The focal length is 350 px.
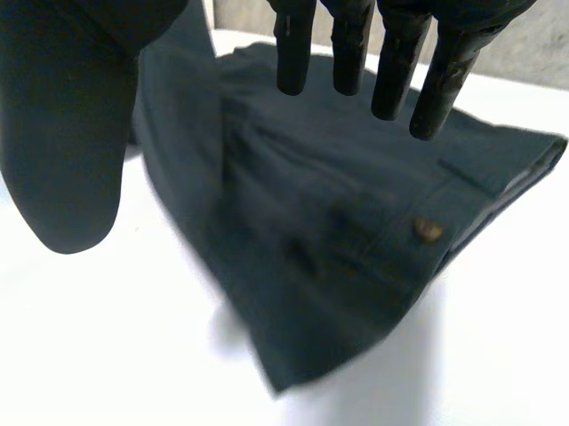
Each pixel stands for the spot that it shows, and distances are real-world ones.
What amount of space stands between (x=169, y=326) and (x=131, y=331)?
0.024m

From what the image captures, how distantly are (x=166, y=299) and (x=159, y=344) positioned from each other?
0.032 m

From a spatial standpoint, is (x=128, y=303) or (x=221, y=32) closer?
(x=128, y=303)

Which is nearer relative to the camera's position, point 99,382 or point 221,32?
point 99,382

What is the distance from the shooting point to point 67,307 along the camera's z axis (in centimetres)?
23.3

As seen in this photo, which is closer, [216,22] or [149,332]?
[149,332]

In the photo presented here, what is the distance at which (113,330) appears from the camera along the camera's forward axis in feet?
0.721

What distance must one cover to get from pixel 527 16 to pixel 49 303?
2.531ft

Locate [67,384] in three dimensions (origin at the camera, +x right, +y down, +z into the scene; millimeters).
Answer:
(-121, 99, 196)

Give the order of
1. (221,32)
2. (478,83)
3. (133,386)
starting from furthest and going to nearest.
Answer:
(221,32), (478,83), (133,386)

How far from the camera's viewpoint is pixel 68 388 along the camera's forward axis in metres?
0.194

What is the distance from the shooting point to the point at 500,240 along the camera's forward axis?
256 millimetres

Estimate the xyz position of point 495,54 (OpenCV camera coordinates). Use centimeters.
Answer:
(38.9, -28.3, 63.0)

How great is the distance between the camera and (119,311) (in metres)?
0.229

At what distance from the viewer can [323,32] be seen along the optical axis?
79.9 cm

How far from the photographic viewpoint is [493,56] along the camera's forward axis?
633 mm

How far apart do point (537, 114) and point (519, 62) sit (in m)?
0.181

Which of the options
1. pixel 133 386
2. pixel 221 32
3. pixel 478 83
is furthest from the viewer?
pixel 221 32

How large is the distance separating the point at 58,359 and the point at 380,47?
0.768 meters

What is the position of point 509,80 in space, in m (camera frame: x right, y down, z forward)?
(0.417, -0.238, 0.633)

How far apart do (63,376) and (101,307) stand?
46 millimetres

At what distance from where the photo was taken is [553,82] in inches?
23.62

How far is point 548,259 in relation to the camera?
9.51 inches
